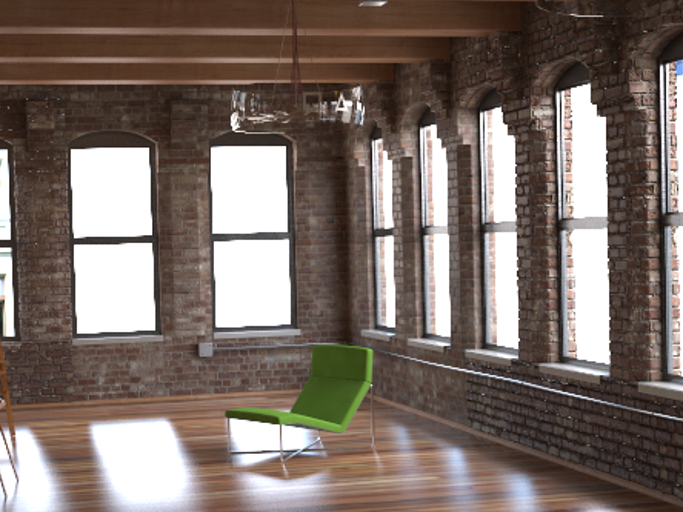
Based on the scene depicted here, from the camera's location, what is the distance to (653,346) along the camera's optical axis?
8.65m

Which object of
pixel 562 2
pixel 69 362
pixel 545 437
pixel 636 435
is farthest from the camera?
pixel 69 362

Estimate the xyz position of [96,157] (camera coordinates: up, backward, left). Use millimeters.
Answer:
(1032, -14209, 2574)

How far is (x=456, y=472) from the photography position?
9443 mm

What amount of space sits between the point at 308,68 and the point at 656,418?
18.2 ft

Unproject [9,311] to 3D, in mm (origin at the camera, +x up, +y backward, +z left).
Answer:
(-573, -13939, 3433)

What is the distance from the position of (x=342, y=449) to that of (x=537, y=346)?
5.66 feet

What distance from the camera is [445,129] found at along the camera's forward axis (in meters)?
11.7

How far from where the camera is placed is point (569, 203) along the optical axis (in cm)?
994

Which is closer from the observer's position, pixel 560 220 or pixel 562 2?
pixel 562 2

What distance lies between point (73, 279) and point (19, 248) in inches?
25.5

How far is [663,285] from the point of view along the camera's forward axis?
28.3ft

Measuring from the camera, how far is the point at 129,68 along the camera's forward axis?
12.2 m

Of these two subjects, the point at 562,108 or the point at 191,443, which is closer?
the point at 562,108

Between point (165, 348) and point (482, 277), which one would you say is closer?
point (482, 277)

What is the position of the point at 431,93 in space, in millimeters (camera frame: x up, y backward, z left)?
(1371, -11598, -753)

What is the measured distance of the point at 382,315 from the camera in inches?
557

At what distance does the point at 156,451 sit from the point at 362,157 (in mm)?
4718

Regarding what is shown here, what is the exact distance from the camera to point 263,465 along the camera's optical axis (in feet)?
32.6

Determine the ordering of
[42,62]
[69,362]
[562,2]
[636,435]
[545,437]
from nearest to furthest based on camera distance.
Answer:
[562,2]
[636,435]
[545,437]
[42,62]
[69,362]

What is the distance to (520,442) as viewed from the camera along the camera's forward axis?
34.1 ft

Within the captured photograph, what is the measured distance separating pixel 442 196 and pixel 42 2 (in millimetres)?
4558

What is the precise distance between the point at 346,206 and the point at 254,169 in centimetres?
107
